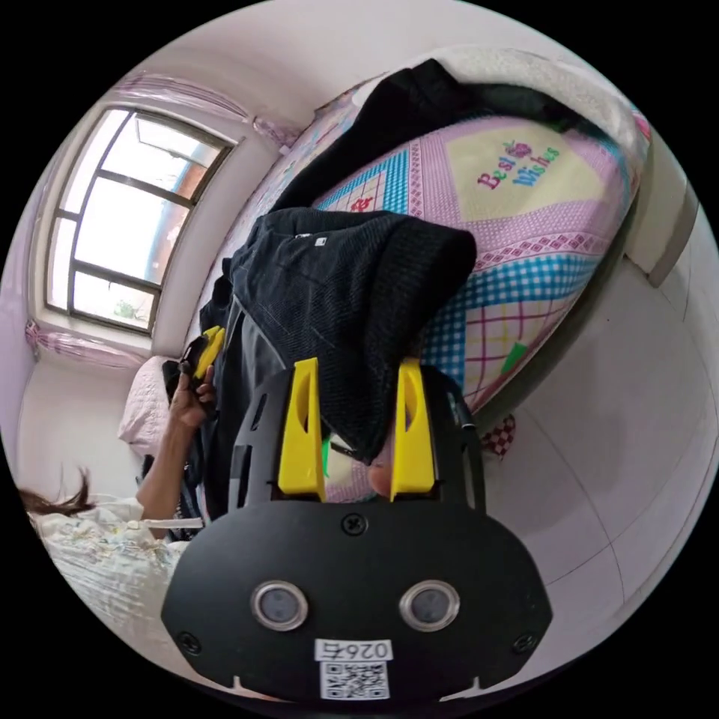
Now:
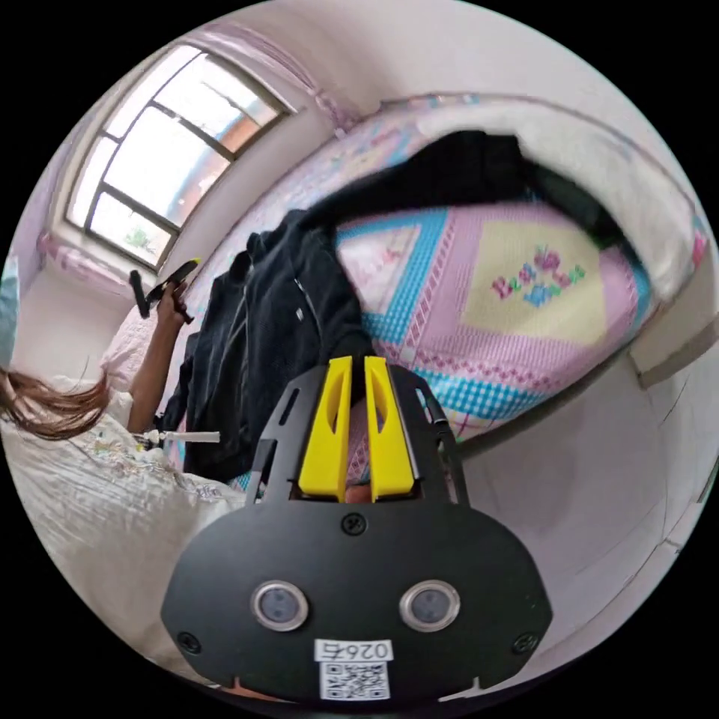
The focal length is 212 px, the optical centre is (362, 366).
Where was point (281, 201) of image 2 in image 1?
[247, 225]
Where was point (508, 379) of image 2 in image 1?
[543, 249]
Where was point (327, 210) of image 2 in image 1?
[290, 198]
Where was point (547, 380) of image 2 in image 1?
[581, 238]
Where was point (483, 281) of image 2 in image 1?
[467, 182]
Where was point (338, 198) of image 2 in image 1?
[297, 182]
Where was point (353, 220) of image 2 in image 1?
[318, 199]
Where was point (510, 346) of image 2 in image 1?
[526, 221]
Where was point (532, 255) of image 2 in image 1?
[503, 150]
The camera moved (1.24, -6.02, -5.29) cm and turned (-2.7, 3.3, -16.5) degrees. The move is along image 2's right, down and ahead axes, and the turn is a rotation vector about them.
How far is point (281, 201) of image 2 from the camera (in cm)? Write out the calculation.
Match in image 1: (247, 225)
Lens distortion: too large to triangulate
Depth ≈ 77.5 cm
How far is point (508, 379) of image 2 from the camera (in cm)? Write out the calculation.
Match in image 1: (543, 249)
Lens distortion: too large to triangulate
Depth ≈ 16.3 cm
